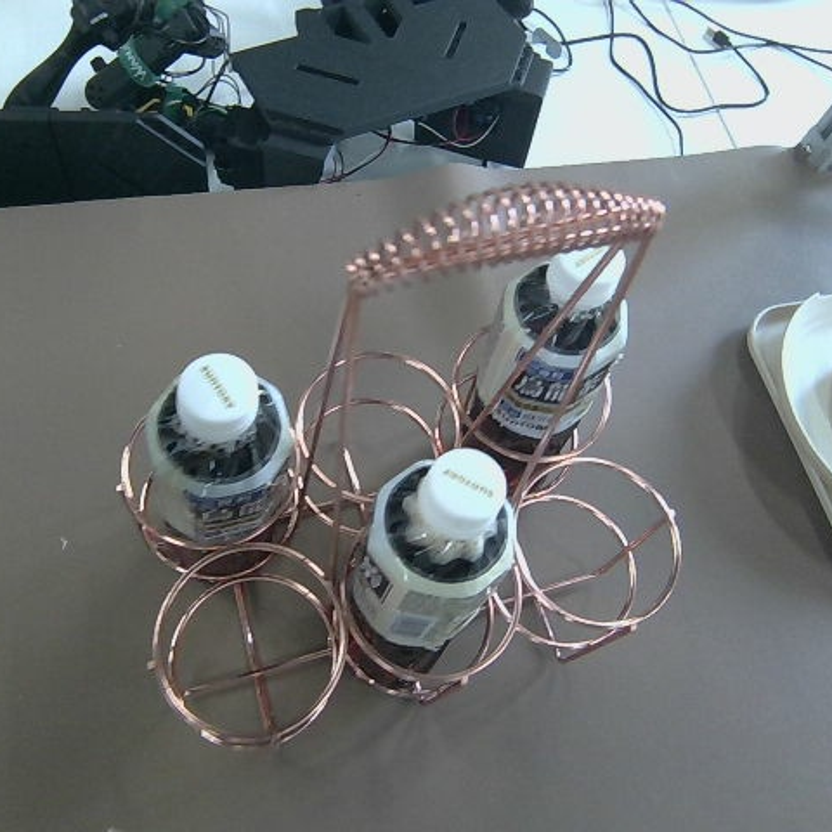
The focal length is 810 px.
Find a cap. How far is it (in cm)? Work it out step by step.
Pixel: (217, 385)
Opposite edges: (216, 354), (216, 442)
Apparent span = 442 - 354 = 88 px
Actual span: about 3.4 cm
Depth = focal length * actual span / apparent span = 810 * 3.4 / 88 = 31.3 cm
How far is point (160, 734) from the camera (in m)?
0.447
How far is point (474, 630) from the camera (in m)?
0.489
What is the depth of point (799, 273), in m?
0.634
